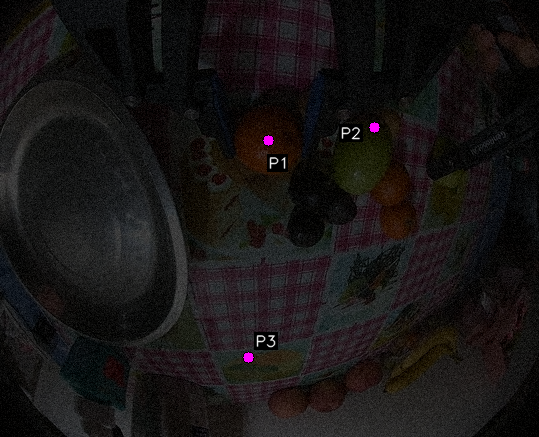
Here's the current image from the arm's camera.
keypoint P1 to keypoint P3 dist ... 0.237 metres.
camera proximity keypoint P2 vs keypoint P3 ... Keypoint P2.
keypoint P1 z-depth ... 0.096 metres.
